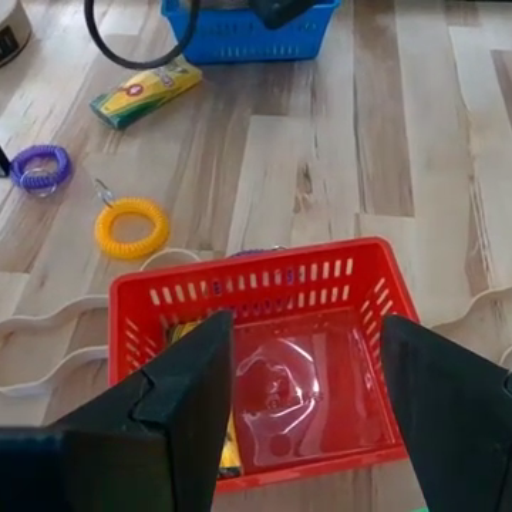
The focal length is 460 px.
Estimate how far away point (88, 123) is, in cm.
40.0
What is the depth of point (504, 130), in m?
0.383
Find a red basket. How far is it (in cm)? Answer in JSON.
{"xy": [262, 307], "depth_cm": 28.1}
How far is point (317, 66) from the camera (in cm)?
43.7
